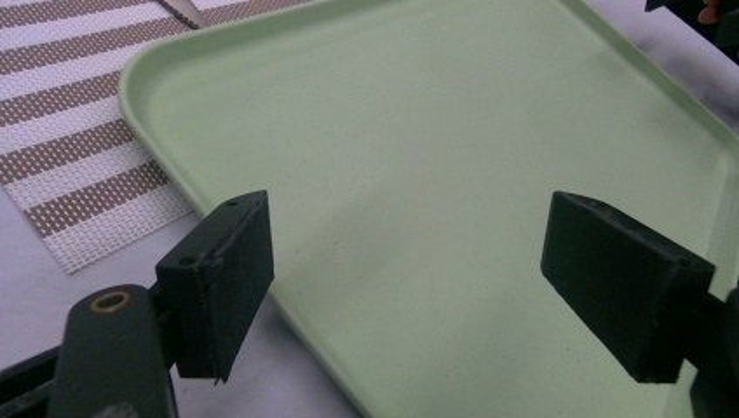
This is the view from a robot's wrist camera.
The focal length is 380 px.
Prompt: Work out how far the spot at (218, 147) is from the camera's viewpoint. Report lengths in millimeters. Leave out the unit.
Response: 152

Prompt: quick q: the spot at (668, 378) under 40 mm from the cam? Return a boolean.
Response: False

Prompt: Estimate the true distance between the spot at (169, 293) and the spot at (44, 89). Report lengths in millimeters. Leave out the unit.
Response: 131

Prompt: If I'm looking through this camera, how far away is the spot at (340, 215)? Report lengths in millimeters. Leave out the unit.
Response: 157

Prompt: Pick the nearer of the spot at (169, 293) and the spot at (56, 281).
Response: spot at (169, 293)

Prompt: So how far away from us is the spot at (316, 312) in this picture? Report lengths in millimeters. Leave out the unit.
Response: 134

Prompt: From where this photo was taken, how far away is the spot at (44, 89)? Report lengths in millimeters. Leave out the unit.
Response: 142

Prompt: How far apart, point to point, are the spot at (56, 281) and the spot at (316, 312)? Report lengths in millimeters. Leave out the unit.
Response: 80

